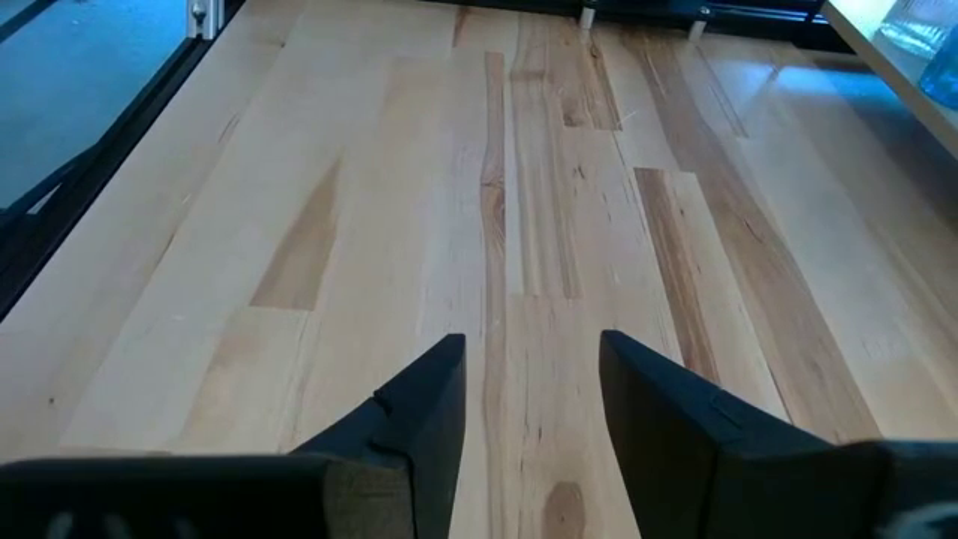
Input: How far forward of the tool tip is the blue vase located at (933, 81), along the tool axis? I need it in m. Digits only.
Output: 0.273
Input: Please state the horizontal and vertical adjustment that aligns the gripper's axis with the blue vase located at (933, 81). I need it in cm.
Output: right 30.5; up 6.1
